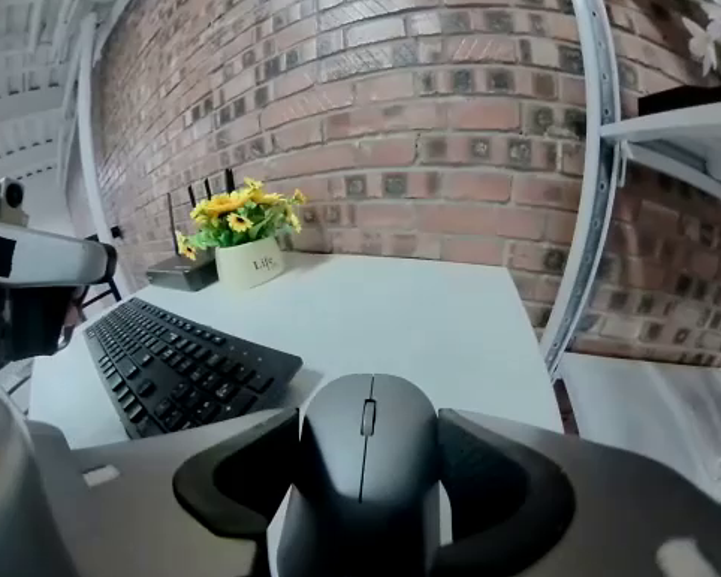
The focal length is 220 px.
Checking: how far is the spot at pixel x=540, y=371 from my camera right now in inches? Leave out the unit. 6.5
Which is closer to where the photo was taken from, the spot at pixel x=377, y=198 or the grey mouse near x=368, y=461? grey mouse near x=368, y=461
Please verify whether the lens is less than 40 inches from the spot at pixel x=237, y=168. Yes
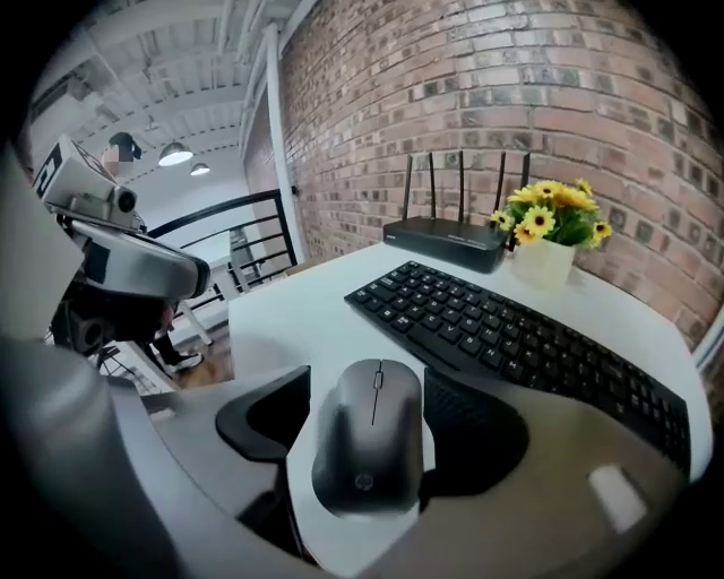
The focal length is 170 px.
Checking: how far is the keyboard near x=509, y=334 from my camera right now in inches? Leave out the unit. 4.7
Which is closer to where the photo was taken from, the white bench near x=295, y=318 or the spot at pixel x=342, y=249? white bench near x=295, y=318
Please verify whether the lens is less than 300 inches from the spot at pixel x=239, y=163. Yes
